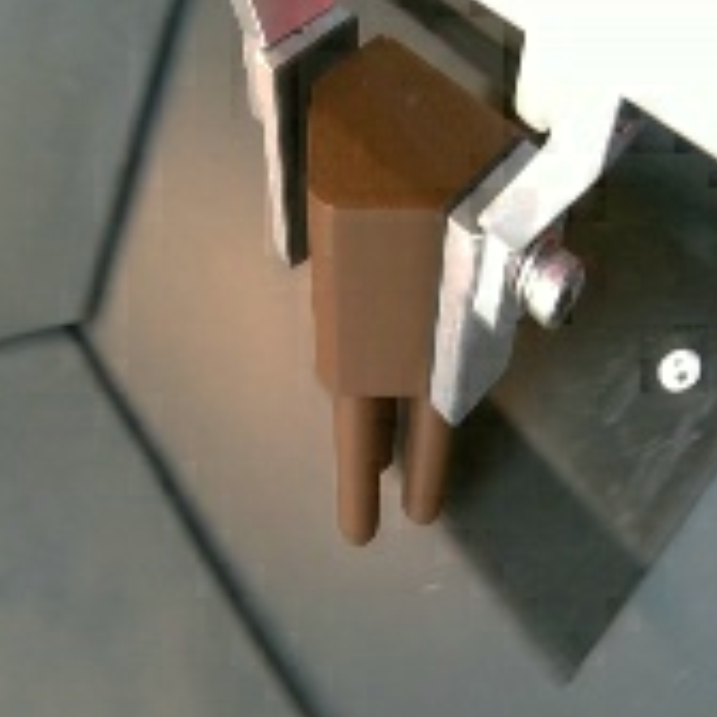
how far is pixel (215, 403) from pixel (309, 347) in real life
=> around 6.7 centimetres
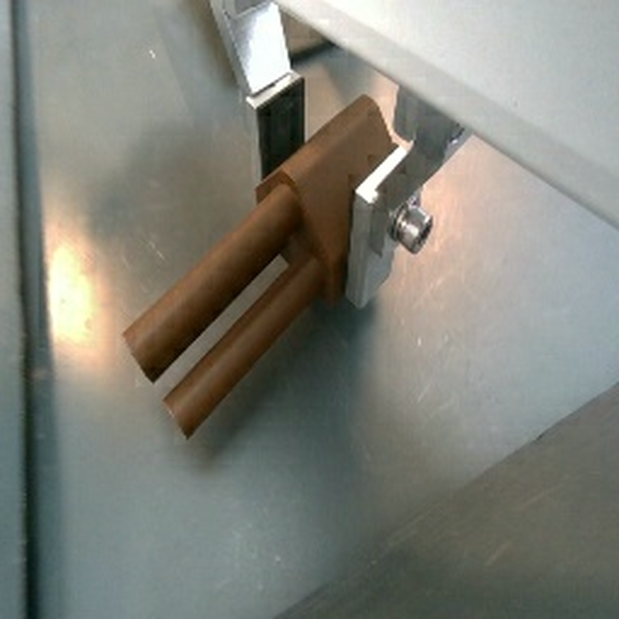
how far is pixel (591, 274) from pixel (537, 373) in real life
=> around 4.9 centimetres
